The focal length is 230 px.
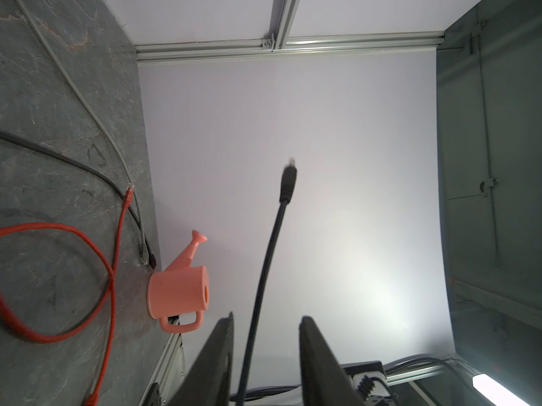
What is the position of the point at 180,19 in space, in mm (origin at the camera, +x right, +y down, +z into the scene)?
(-224, -422, 546)

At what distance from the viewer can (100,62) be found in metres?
0.389

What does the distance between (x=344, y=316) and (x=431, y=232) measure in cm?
40.8

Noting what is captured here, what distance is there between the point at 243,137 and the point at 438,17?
0.658 meters

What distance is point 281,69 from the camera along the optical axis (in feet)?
2.320

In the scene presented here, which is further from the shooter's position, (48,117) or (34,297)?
(48,117)

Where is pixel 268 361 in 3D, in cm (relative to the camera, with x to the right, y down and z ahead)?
(-1.0, 47.2, 73.4)

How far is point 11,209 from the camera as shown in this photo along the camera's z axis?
20.5 cm

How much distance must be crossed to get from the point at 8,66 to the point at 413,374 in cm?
114.7

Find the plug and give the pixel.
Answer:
(287, 183)

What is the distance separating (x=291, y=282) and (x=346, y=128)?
0.498m

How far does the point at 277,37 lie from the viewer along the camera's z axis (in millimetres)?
632

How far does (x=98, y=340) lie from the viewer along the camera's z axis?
0.309m

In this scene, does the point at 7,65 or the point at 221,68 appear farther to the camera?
the point at 221,68

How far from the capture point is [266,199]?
71.5 centimetres

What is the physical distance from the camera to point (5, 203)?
20.1cm

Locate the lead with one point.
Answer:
(263, 274)

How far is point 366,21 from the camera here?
0.655 metres

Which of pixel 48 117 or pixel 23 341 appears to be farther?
pixel 48 117
